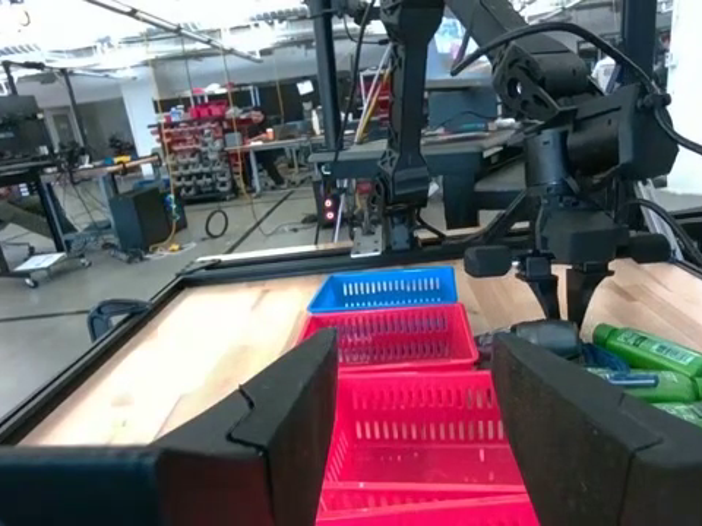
**Question:** Is less or more of the green tube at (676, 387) found on the photo's left half than on its right half?
**Answer:** Less

**Question:** Cropping away the half of the image with the green bottle at (647, 351), which half would be kept, right or left?
**Answer:** Left

**Question:** If the gripper swept sideways toward the green tube, which of its sides, left or right, would the gripper reach first, as seen from the camera?
**Answer:** Left

